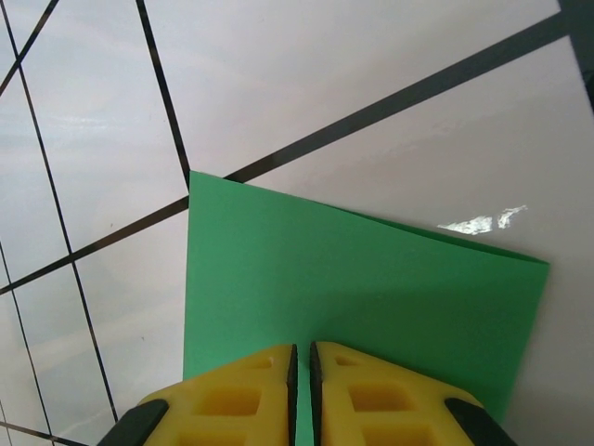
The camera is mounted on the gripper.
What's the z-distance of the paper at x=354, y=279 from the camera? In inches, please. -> 3.3 in or so.
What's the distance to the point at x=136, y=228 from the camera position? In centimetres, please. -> Roughly 13.8 cm from the viewpoint.
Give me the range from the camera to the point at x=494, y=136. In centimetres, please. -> 6.6 cm.
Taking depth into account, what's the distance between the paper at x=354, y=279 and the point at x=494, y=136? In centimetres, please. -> About 4.1 cm apart.
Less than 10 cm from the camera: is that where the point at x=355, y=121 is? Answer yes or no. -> Yes.
